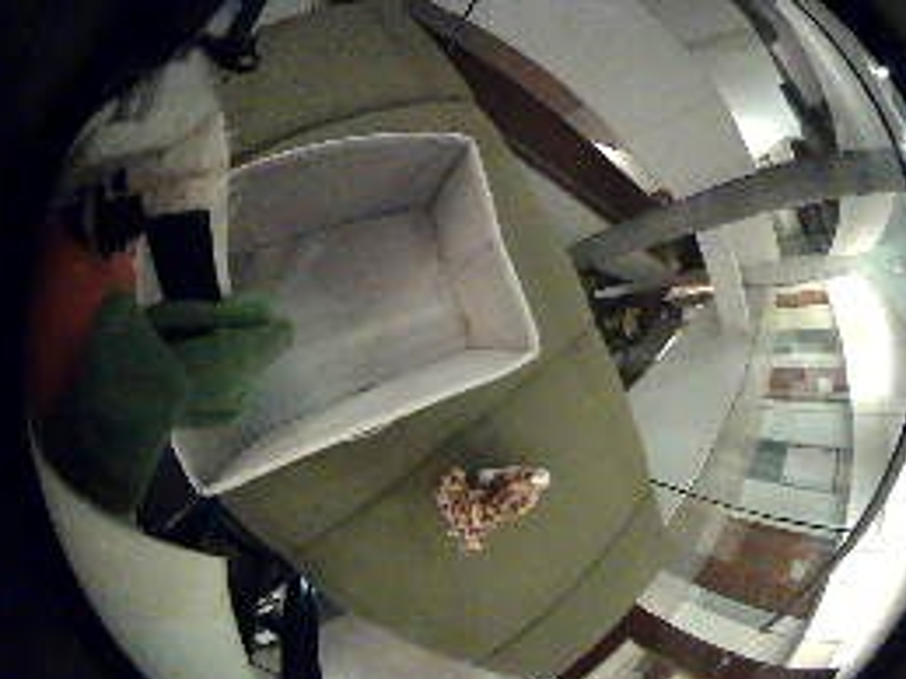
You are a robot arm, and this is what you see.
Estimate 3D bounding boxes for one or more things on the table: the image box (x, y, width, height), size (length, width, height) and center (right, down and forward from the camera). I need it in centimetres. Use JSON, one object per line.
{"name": "giraffe plush toy", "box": [434, 466, 115, 87], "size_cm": [15.9, 11.5, 10.9], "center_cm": [4.5, 22.0, 35.1]}

